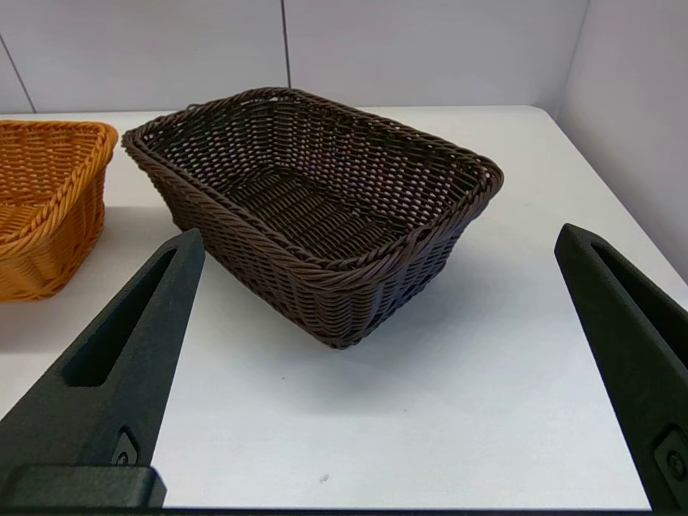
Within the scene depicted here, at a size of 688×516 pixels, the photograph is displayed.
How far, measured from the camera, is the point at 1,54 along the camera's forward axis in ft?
2.26

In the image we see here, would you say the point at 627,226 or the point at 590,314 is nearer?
the point at 590,314

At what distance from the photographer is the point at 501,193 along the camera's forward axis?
60.6 cm

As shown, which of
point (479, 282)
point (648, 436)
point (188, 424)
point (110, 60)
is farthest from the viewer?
point (110, 60)

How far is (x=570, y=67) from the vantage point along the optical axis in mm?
751

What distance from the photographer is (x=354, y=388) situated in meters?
0.37

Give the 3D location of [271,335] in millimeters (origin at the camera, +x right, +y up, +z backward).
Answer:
(-65, -68, -407)

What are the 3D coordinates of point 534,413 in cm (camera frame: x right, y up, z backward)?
(14.7, -12.0, -36.2)

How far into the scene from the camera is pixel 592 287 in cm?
11.1

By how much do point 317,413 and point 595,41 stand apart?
663mm

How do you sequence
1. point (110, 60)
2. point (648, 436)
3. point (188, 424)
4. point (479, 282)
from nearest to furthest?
point (648, 436), point (188, 424), point (479, 282), point (110, 60)

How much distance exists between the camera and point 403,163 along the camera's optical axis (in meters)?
0.48

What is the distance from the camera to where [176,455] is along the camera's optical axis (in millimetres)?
315

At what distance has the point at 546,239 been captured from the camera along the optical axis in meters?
0.54

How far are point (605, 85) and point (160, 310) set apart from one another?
2.426ft

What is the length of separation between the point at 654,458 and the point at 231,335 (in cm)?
35.6

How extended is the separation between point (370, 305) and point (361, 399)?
75mm

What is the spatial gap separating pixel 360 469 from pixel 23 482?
0.29m

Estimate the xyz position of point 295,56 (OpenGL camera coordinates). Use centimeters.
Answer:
(-7.6, 31.7, -72.2)

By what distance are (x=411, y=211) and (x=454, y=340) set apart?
0.480 ft

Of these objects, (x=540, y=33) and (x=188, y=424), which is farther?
(x=540, y=33)

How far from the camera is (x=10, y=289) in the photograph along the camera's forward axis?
1.300 feet

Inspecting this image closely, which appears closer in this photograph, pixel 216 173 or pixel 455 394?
pixel 455 394
